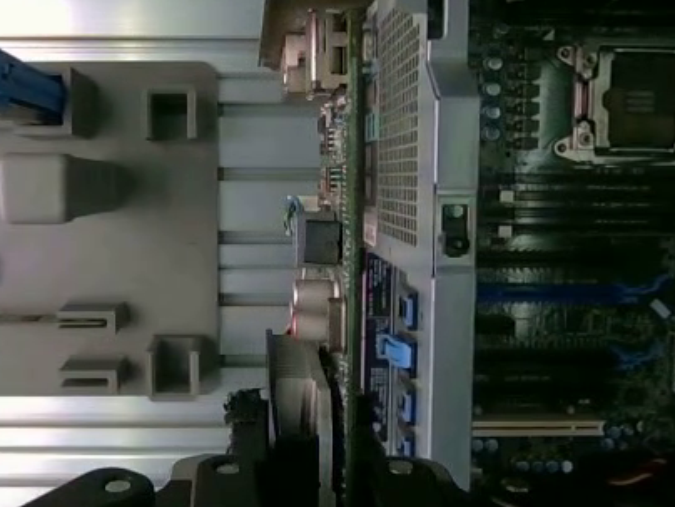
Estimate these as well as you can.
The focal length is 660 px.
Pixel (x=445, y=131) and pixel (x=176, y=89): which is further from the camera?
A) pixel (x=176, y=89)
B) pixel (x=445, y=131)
A
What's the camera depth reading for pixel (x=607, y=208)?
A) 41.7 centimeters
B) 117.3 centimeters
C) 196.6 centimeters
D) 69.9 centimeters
A
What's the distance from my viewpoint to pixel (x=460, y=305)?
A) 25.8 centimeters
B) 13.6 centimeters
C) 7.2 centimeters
A
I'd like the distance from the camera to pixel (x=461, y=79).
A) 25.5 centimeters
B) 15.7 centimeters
A
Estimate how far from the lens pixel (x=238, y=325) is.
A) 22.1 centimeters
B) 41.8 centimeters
B
